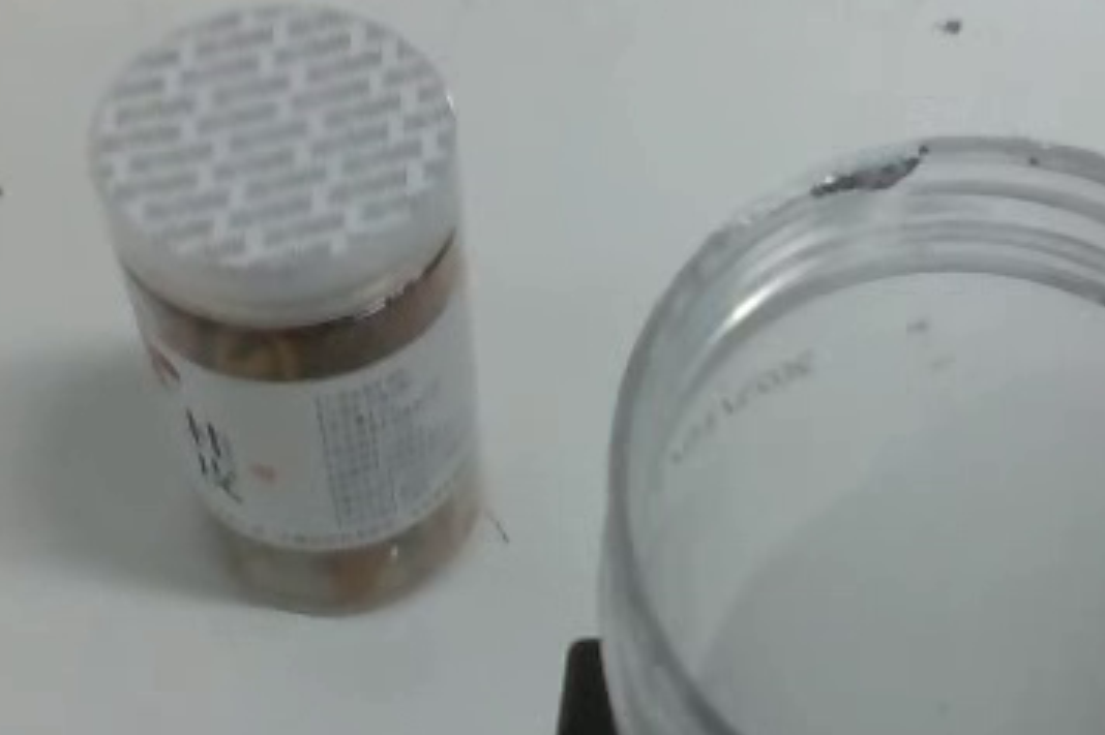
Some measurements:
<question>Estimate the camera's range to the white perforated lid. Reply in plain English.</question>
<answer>The white perforated lid sits about 326 millimetres away.</answer>
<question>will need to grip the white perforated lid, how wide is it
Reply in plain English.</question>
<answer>I'd put it at 61 millimetres.</answer>
